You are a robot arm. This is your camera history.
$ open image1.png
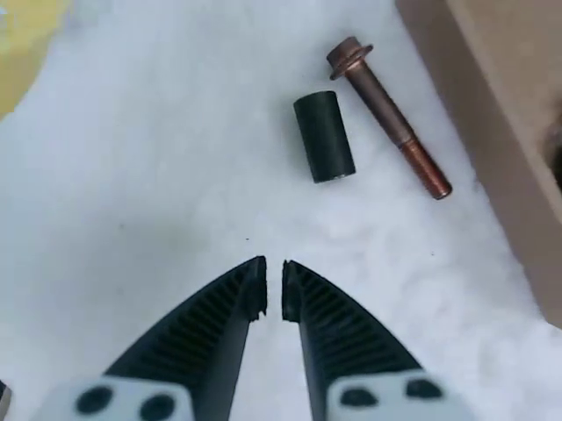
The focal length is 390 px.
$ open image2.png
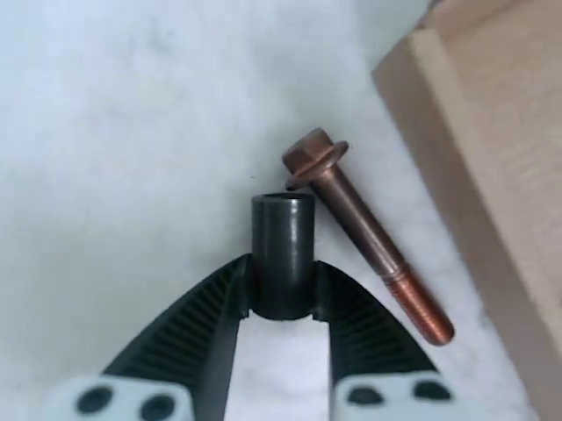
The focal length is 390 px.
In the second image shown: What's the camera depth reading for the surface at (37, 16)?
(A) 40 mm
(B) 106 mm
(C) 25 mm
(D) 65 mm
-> B
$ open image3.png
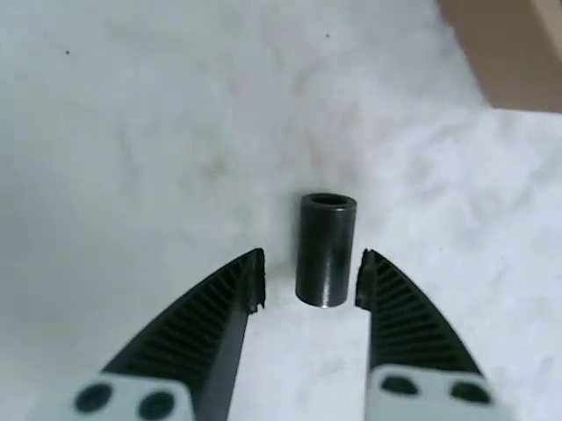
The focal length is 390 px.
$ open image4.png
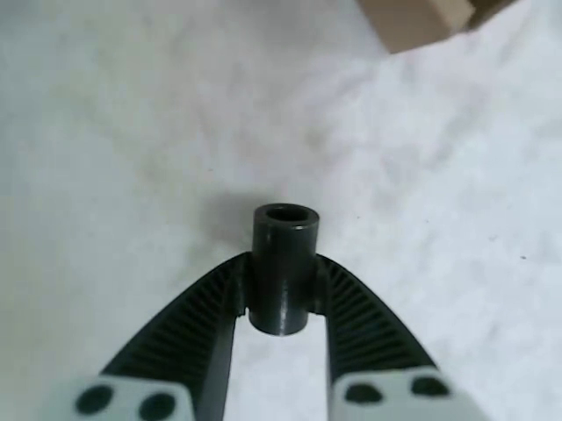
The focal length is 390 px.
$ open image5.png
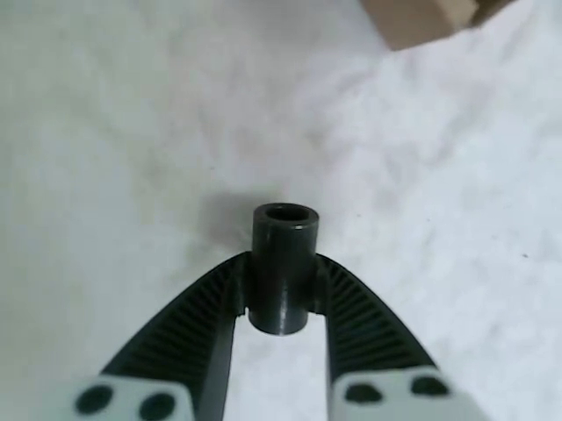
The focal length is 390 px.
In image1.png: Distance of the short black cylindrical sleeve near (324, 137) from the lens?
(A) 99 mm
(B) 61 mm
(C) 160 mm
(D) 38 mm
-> C
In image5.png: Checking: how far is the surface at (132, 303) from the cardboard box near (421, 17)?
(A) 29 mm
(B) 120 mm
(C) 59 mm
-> B
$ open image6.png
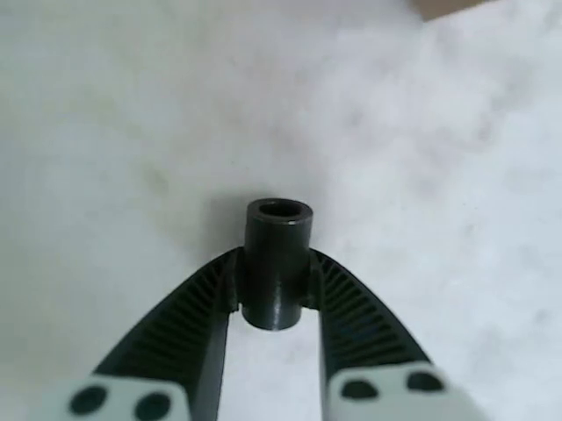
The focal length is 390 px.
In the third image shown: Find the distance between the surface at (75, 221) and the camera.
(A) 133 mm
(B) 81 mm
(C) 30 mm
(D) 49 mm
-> A
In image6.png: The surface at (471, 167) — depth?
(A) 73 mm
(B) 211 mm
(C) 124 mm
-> C
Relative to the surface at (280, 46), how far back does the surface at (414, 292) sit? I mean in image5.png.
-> 25 mm
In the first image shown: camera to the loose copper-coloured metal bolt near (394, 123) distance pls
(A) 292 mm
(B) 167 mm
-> B
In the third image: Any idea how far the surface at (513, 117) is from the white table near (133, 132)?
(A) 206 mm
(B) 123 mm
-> B
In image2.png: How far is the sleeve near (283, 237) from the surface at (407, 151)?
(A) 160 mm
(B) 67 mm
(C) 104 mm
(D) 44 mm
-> D
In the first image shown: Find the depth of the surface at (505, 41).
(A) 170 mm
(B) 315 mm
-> A
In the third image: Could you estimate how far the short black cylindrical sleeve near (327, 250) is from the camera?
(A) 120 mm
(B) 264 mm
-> A
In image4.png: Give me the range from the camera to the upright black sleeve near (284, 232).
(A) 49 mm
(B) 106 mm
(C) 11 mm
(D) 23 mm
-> B
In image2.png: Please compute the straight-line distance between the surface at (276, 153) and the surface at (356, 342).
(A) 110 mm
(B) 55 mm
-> B
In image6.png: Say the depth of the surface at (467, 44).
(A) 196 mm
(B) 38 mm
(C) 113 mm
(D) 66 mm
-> C
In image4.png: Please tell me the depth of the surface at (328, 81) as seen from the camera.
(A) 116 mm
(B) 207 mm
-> A
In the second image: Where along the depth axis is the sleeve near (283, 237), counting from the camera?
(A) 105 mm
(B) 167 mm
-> A
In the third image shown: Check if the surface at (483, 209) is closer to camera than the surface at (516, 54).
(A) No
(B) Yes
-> A
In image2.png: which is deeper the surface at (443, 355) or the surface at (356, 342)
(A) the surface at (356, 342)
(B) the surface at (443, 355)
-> B
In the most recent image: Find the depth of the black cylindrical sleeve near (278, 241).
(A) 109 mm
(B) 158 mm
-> A
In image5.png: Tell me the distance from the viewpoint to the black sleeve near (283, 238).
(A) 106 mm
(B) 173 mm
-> A
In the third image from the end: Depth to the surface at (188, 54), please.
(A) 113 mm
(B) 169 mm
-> A
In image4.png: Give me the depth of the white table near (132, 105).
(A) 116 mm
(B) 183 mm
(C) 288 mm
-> A
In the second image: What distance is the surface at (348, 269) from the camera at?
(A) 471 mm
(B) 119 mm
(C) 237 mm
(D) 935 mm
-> B
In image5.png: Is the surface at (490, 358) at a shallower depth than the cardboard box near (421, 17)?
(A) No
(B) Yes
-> A
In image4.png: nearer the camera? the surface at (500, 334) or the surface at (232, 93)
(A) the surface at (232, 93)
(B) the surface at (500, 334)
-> A
